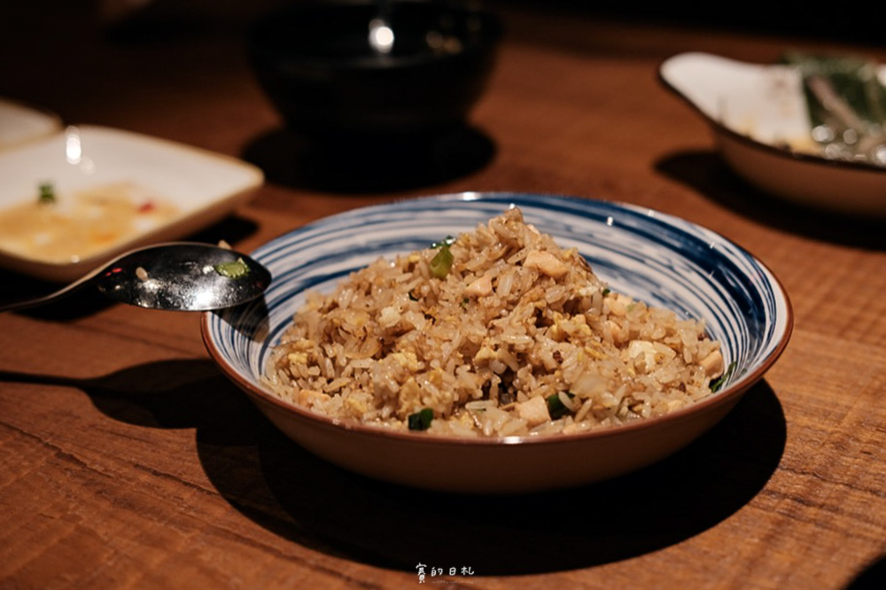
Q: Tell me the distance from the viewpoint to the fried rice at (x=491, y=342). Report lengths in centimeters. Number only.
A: 47.2
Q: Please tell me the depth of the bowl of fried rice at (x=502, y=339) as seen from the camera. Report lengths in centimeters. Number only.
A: 46.9
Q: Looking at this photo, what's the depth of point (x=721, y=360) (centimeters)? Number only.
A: 49.1
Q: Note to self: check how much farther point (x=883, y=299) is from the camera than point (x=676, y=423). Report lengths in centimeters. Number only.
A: 16.7
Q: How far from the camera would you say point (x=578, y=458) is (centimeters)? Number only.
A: 42.4
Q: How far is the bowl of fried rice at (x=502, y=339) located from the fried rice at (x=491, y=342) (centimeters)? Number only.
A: 0.5
